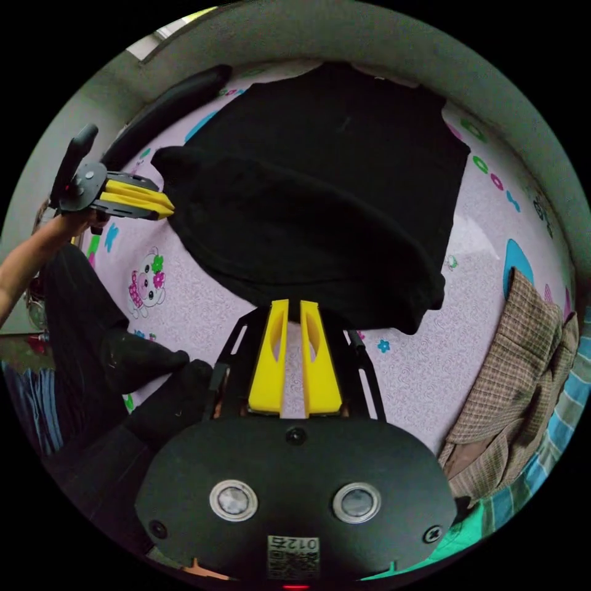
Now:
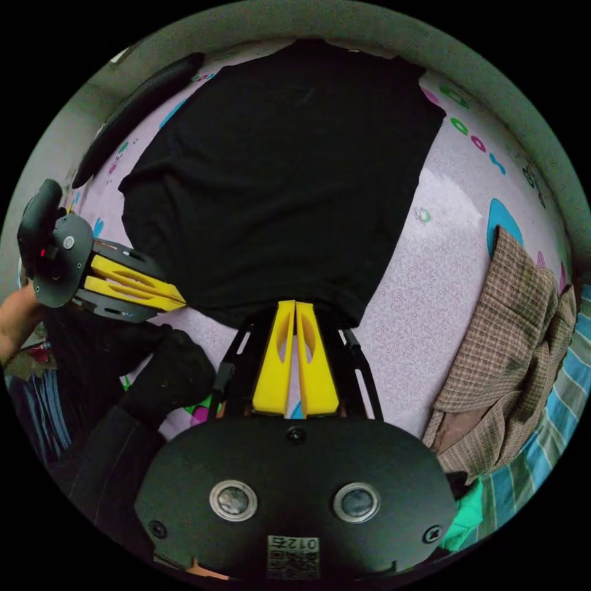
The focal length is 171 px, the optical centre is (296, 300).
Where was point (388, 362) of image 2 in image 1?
[409, 401]
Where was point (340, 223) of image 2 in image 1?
[376, 267]
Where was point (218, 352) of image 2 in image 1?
hidden
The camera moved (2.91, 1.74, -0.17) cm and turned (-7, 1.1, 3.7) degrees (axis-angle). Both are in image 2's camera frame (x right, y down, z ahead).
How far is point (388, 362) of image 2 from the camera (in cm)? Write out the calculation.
Same point in image 1: (409, 401)
Lens distortion: too large to triangulate
Depth by eye ~ 15.4 cm
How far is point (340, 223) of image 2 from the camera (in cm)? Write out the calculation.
Same point in image 1: (376, 267)
Lens distortion: too large to triangulate
Depth by eye ~ 14.6 cm
